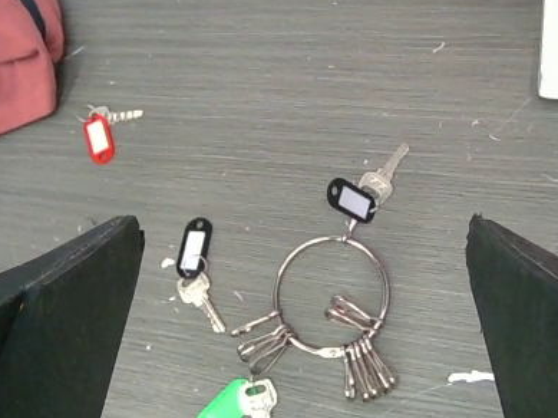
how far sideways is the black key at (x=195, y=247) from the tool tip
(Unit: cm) 8.4 centimetres to the left
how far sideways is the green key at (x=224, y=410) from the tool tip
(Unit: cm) 5.5 centimetres to the left
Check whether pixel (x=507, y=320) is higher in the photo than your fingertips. no
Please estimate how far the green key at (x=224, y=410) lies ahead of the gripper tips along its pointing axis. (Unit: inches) 1.3 inches
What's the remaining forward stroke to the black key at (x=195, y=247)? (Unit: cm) 14.3 centimetres
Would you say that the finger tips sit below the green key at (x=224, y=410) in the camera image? no
